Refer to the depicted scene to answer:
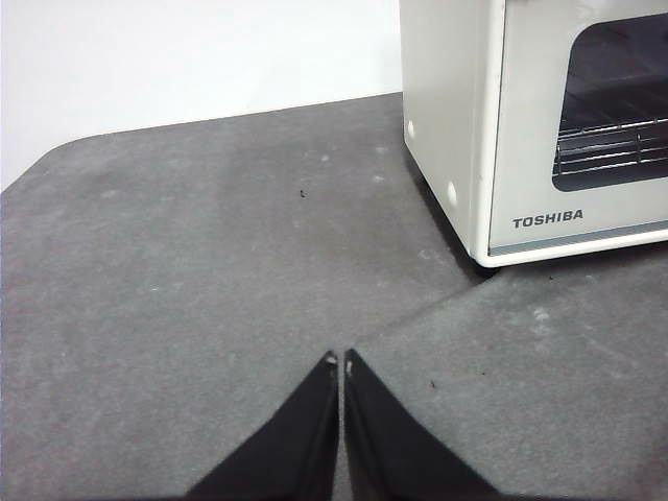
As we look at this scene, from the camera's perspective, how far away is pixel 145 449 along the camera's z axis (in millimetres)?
240

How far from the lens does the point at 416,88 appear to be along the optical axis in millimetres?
365

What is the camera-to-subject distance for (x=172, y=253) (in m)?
0.391

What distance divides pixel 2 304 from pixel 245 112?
40.7 centimetres

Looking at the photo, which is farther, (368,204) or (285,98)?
(285,98)

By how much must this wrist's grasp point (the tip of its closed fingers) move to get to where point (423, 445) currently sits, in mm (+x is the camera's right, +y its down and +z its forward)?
(13, 4, -57)

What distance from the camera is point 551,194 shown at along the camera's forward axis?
0.269 meters

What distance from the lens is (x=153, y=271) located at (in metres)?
0.371

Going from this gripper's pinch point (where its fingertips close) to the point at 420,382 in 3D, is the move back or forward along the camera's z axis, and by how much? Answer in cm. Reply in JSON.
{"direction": "forward", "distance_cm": 12.2}

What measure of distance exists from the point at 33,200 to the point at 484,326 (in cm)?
48.3

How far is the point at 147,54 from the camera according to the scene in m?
0.612

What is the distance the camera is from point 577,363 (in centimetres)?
25.3

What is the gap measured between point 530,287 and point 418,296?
72 mm

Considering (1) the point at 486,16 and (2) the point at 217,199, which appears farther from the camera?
(2) the point at 217,199

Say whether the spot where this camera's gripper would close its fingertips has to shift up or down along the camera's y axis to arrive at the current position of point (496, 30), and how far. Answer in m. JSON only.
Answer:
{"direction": "up", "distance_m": 0.127}

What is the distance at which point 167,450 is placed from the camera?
0.780ft

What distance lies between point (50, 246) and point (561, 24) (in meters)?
0.424

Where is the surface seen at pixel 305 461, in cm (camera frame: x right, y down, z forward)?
(-0.6, 3.2, 7.2)

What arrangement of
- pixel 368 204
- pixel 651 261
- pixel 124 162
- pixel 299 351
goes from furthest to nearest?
pixel 124 162 > pixel 368 204 > pixel 651 261 > pixel 299 351

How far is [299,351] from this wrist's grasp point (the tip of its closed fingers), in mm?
156

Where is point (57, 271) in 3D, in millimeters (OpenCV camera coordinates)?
(-230, 17, 387)

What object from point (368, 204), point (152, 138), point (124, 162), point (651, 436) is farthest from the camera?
point (152, 138)

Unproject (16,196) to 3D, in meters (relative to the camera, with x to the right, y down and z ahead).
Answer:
(-0.358, -0.060, 0.524)

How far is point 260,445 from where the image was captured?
77 millimetres

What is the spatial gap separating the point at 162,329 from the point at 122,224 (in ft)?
0.560

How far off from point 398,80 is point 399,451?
2.141ft

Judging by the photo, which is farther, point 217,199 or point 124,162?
point 124,162
